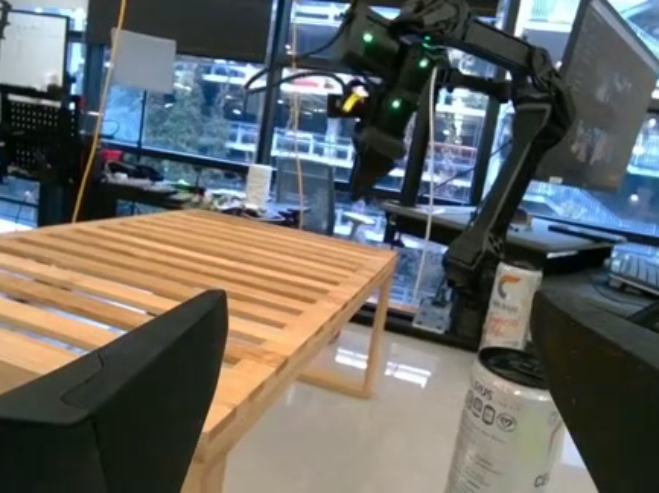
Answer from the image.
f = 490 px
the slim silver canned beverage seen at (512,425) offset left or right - Right: 3.6 in
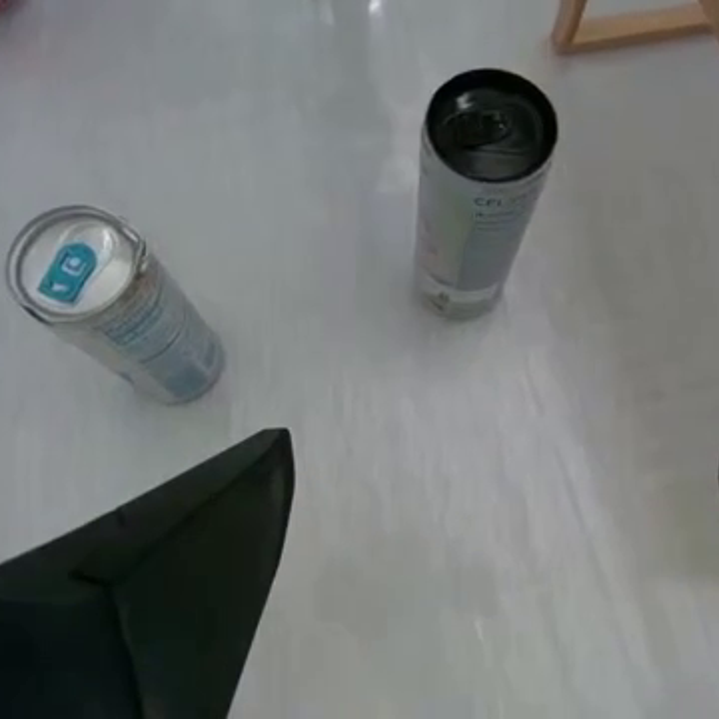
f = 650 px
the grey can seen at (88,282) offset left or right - Left: 6.1 in
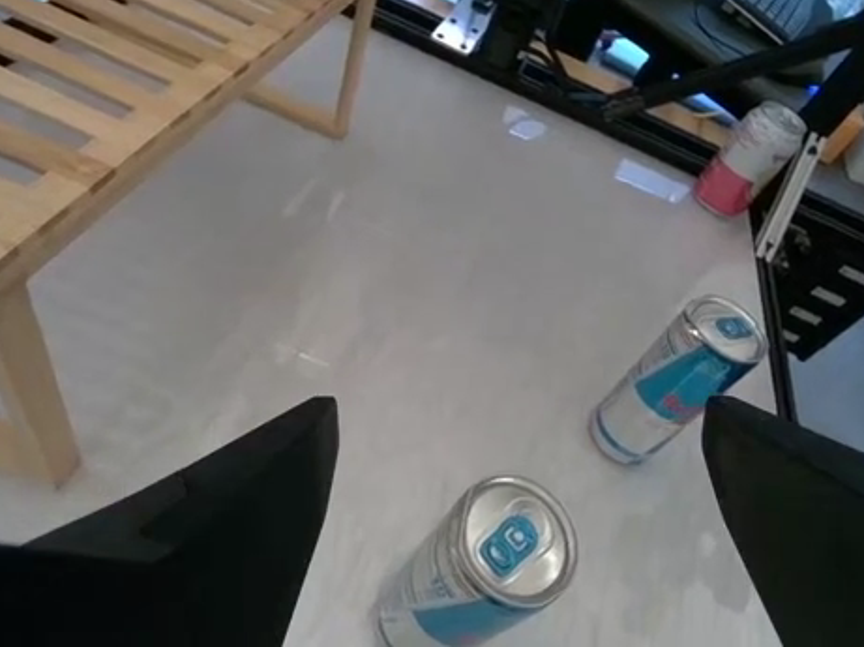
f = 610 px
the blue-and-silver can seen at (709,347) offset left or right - Right: 5.2 in
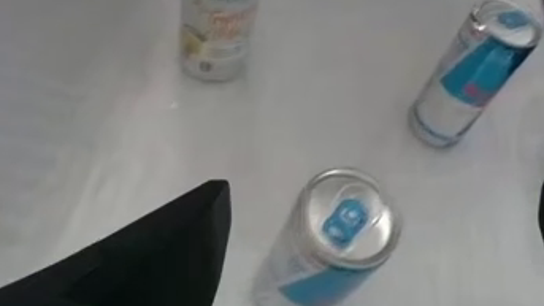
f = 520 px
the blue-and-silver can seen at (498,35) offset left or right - Right: 4.0 in
